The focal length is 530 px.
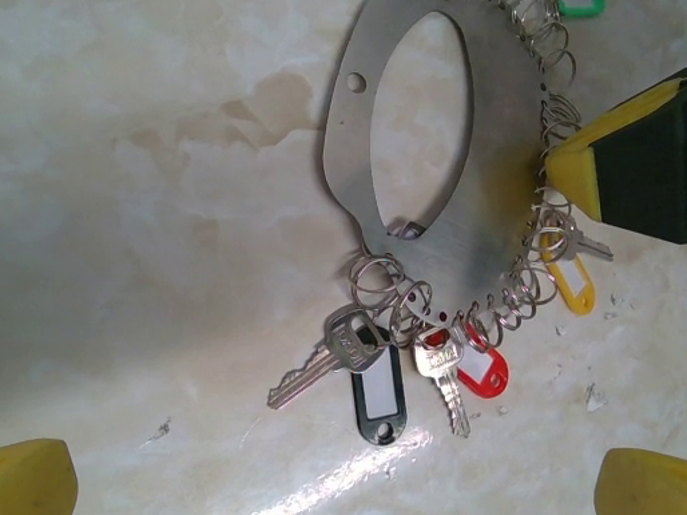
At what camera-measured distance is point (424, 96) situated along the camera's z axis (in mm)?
246

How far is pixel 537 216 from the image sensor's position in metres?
0.267

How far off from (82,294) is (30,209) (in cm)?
3.2

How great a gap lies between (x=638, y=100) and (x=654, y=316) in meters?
0.133

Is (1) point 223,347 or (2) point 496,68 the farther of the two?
(2) point 496,68

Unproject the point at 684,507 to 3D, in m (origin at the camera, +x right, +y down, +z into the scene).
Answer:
(0.047, 0.035, 0.072)

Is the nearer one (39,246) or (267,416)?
(39,246)

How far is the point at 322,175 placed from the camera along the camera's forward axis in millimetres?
216

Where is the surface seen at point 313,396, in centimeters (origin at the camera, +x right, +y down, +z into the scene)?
(-1.2, 5.4, 20.2)

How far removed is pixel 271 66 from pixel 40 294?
12.1 centimetres

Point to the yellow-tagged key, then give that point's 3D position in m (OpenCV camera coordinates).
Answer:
(571, 284), at (0.118, 0.014, 0.274)

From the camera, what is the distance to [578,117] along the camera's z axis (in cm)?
29.2

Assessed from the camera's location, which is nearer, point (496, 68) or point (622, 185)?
point (622, 185)

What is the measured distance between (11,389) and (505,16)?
27.6 centimetres

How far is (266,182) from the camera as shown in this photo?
0.205m

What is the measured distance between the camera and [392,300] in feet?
0.729

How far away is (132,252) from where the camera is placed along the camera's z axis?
0.179 metres

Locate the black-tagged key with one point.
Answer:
[374, 401]

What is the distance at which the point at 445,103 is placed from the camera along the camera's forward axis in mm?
251
